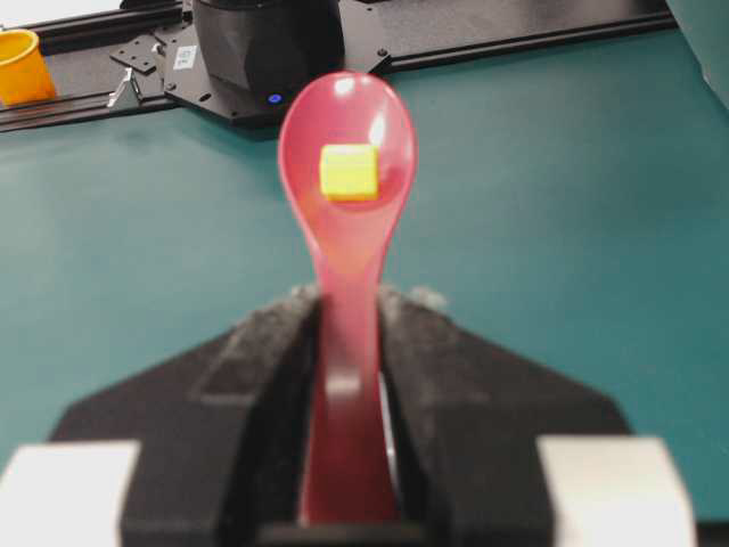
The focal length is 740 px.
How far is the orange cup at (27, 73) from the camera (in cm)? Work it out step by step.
Real size ≈ 6.4 cm
Opposite edges: (27, 30), (27, 103)
Apparent size = 103 − 30 = 73 px
Distance = focal length × real size / apparent size = 740 × 6.4 / 73 = 64.9 cm
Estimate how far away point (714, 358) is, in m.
0.44
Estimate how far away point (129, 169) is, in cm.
60.6
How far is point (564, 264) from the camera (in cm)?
49.7
